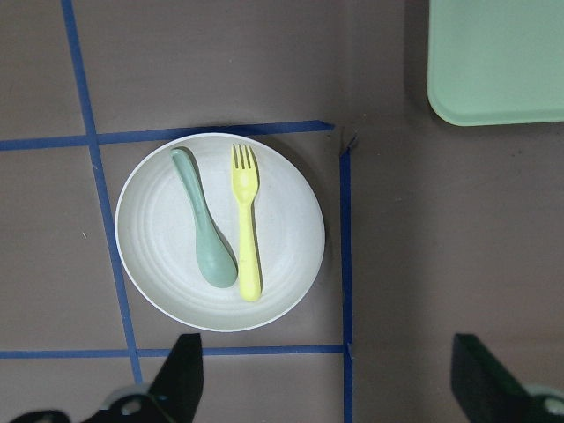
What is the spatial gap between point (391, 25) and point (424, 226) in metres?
0.189

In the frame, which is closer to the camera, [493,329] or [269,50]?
[269,50]

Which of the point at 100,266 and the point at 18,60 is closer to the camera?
the point at 18,60

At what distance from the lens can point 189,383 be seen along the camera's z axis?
0.119 m

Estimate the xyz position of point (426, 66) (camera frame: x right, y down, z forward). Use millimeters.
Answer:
(121, -128, 365)

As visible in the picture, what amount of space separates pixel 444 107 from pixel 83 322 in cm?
43.9

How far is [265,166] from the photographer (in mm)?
395

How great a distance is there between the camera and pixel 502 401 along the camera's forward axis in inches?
4.13

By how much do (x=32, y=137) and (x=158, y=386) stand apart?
38.2cm

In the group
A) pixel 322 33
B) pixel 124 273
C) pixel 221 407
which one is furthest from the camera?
pixel 221 407

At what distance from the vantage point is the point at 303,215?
0.405 meters

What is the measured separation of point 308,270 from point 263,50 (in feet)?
0.699

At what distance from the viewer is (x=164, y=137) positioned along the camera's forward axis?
15.62 inches

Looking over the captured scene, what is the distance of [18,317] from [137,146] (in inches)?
9.78

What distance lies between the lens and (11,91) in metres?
0.387

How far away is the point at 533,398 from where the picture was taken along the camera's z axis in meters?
0.100

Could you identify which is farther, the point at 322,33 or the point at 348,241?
the point at 348,241

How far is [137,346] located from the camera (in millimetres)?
467

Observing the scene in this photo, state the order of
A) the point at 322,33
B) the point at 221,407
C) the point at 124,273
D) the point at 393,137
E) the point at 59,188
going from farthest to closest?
the point at 221,407 > the point at 124,273 > the point at 59,188 > the point at 393,137 > the point at 322,33

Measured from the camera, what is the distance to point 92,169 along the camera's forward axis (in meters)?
0.408

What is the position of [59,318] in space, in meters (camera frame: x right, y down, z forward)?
(-0.257, 0.120, 0.459)

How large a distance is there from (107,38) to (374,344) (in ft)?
1.321

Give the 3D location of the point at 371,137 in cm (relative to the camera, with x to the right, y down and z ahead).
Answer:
(7.7, -6.9, 38.6)
